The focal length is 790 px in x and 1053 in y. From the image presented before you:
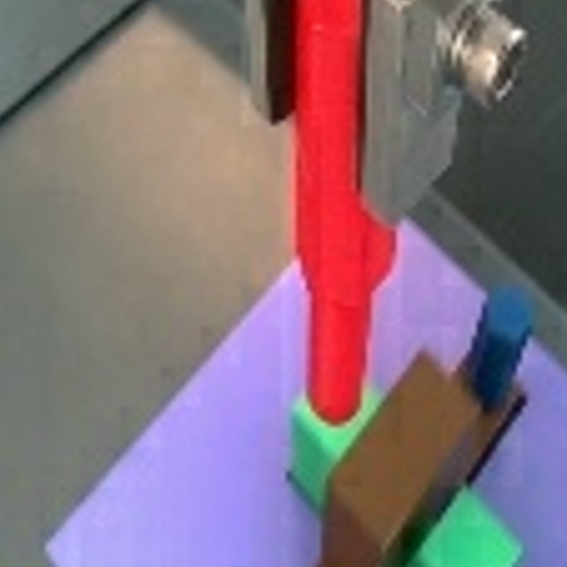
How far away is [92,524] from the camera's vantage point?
36.9 centimetres

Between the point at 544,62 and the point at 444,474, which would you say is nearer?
the point at 444,474

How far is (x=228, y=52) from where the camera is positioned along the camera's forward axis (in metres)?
0.570

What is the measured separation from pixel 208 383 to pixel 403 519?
14.2 cm

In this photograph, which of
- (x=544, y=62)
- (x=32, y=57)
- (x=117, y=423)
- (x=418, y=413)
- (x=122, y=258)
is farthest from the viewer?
(x=32, y=57)

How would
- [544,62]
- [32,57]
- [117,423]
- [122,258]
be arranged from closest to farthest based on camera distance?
[544,62] → [117,423] → [122,258] → [32,57]

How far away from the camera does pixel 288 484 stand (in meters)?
0.376

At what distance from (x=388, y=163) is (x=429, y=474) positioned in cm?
17.6

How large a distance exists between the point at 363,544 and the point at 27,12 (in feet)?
1.286

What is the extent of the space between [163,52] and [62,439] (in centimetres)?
23.2

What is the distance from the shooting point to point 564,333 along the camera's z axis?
47.0 cm

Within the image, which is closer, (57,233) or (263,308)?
(263,308)

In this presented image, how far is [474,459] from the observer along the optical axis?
352mm

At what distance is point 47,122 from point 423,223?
10.31 inches

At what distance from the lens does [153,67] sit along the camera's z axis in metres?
0.565

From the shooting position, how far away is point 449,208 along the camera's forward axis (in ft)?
1.676

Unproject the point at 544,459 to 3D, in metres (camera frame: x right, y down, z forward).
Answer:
(0.128, 0.065, 0.379)

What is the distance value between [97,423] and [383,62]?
35.8 centimetres

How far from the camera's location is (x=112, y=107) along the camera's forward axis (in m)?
0.549

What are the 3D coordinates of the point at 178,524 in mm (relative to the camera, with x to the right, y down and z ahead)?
(-49, 85, 369)

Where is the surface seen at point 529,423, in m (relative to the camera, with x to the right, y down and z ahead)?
(0.123, 0.053, 0.387)

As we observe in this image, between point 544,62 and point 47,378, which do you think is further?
point 47,378

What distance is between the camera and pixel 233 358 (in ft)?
1.329
